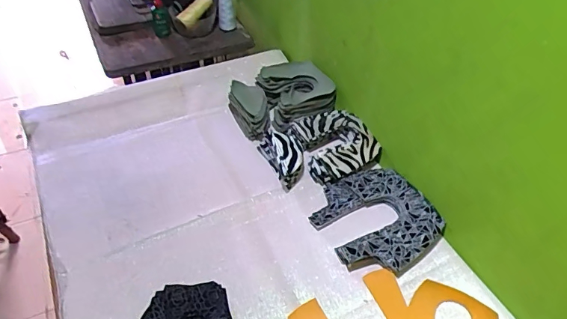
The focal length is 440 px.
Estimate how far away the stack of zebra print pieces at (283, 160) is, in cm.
84.9
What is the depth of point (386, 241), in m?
0.74
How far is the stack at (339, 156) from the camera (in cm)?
86.6
